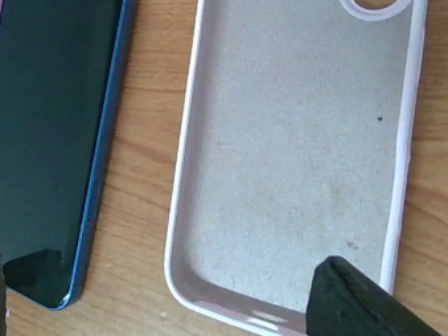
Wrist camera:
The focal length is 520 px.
Left/right offset of the phone case at pixel (299, 111) with respect to the end effector?
A) 4.7 cm to the right B) 4.7 cm to the left
Answer:
A) 4.7 cm to the right
lateral delta fingertips to the blue phone at pixel (66, 19)
A) 4.1 cm to the right B) 4.1 cm to the left
Answer:
B) 4.1 cm to the left
How much farther forward along the gripper's pointing direction is the phone case at pixel (299, 111) than the fingertips?
A) 8.5 cm B) 4.2 cm
Answer:
A) 8.5 cm
